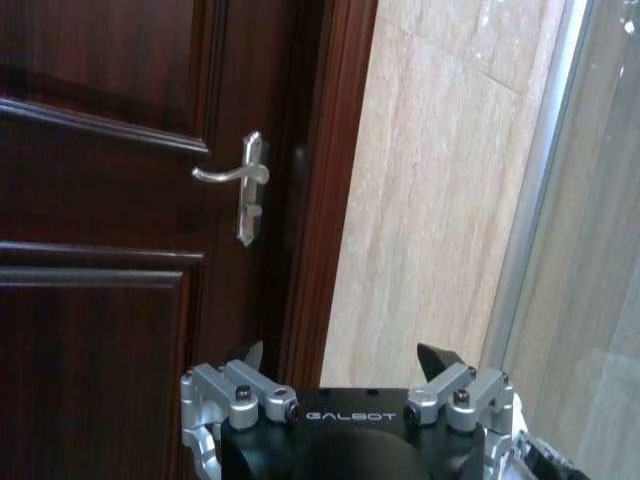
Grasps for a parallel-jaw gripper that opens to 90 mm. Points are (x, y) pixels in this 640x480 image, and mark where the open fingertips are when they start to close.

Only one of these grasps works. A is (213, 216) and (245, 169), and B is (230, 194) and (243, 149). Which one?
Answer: B

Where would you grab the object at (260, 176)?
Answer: [[232, 159], [232, 189]]

